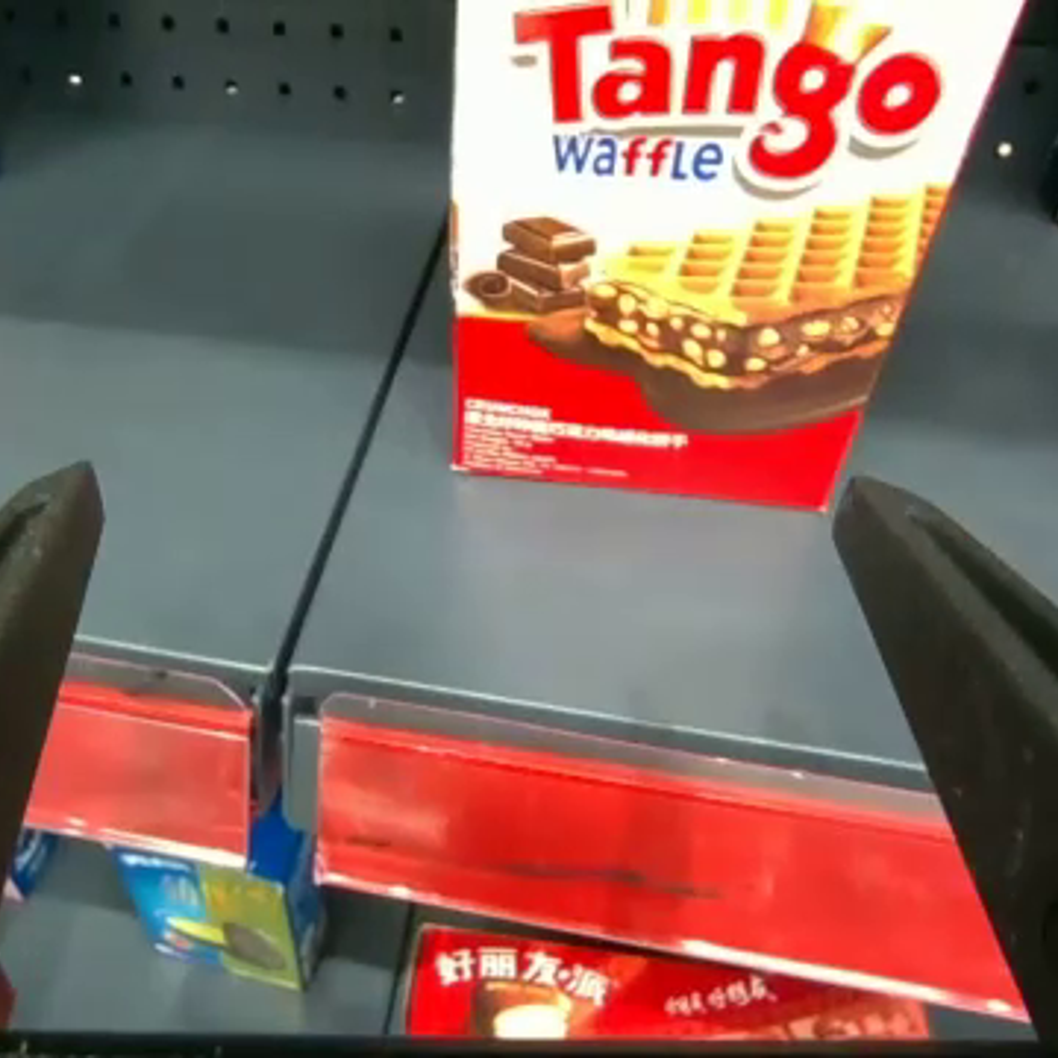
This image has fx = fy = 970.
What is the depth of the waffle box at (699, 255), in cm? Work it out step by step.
Real span: about 10.1 cm
Edges: (451, 255), (927, 255)
Span in pixels = 927 - 451 = 476 px
Distance = focal length * real span / span in pixels = 970 * 10.1 / 476 = 20.6 cm
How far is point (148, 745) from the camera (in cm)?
21.8
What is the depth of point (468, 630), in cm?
22.5
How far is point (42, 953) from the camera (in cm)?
57.5
